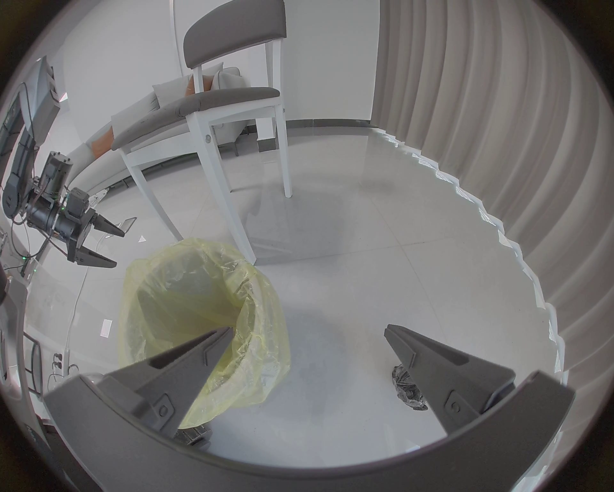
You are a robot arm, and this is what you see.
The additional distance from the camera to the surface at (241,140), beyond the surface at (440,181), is 621 millimetres.
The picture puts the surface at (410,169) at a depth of 957 millimetres.
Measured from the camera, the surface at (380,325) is 379 millimetres away.
